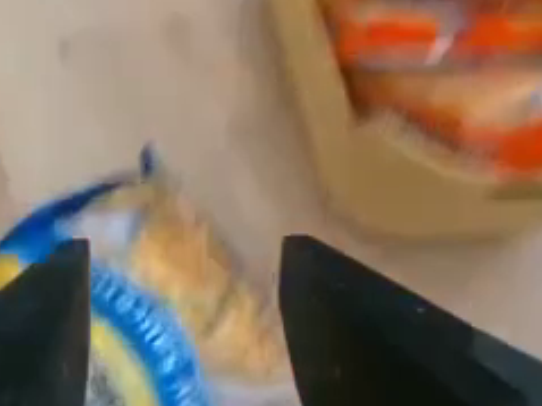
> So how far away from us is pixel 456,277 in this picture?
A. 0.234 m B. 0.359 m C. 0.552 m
B
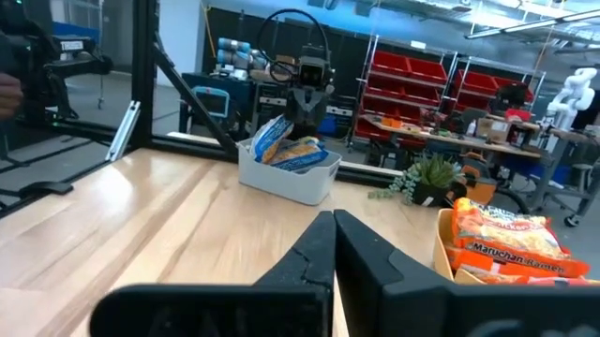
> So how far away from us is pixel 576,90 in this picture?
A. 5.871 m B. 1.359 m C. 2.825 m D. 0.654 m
C
